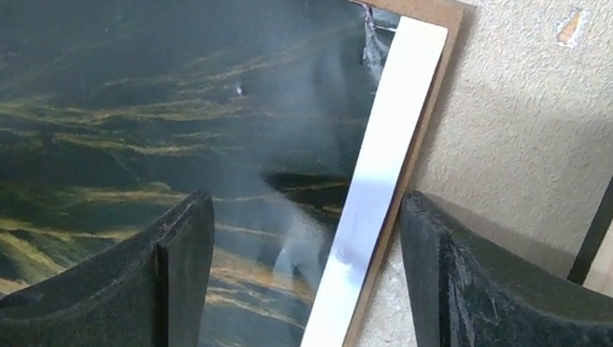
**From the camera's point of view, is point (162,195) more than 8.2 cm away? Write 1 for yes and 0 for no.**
1

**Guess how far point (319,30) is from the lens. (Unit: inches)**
6.0 in.

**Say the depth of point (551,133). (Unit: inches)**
It's about 5.2 in away.

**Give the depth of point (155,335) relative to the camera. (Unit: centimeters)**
It's 9.5 cm away.

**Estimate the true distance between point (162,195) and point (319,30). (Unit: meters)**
The distance is about 0.085 m.

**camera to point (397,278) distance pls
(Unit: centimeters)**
Looks like 16.2 cm.

